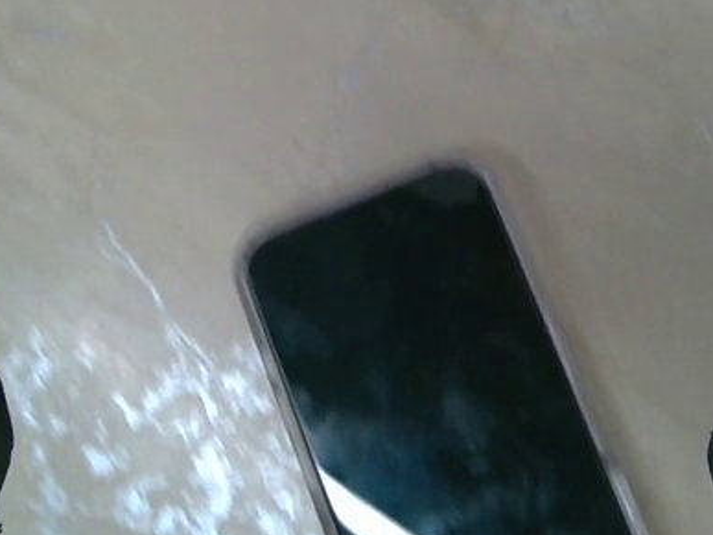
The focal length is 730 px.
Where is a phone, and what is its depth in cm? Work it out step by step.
Position in the image: (467, 491)
Edges: (311, 482), (571, 379)
Apparent size = sqrt((571 - 311)^2 + (482 - 379)^2) = 280 px
True size ≈ 7.5 cm
Depth = focal length * true size / apparent size = 730 * 7.5 / 280 = 19.6 cm
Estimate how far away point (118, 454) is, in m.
0.21
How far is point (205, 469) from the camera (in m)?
0.20
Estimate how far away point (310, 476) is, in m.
0.20
